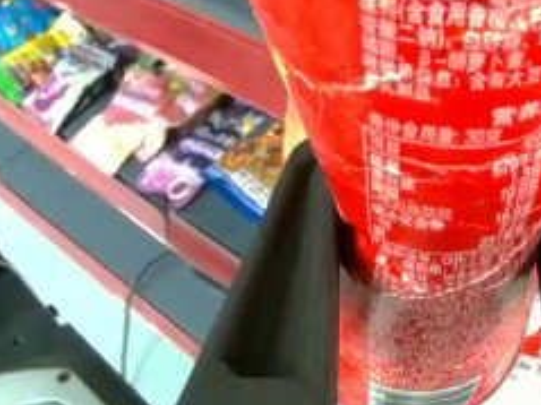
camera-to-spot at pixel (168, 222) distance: 37.3 inches.
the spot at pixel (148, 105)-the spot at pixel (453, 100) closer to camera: The spot at pixel (453, 100).
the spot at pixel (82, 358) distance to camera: 18.6 inches.
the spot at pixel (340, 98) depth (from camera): 2.9 inches.
